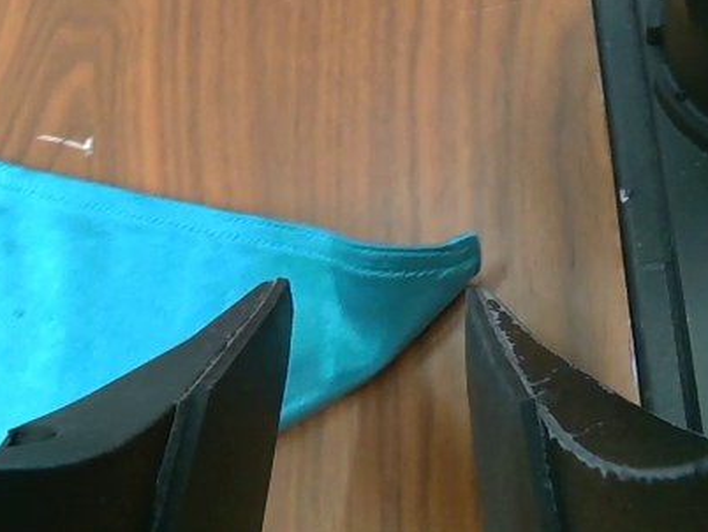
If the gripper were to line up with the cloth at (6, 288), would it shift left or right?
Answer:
left
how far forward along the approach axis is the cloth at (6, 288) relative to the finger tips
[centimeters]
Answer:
4.2
